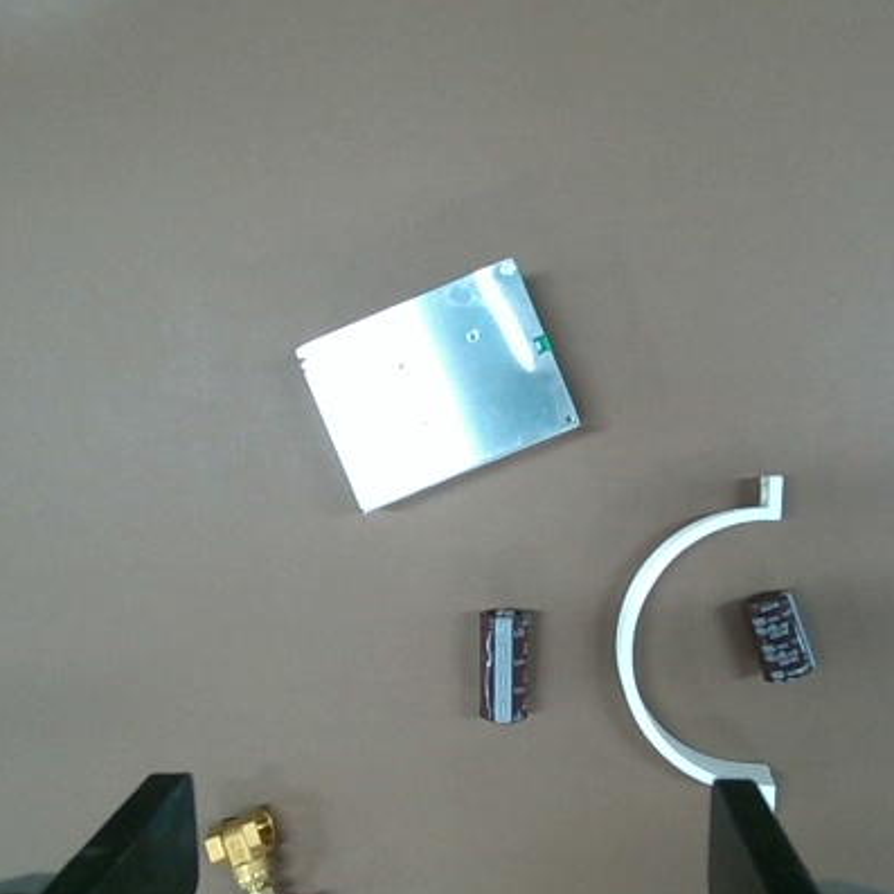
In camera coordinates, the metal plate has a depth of 47.9 cm.
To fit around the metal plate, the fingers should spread 13.0 cm.
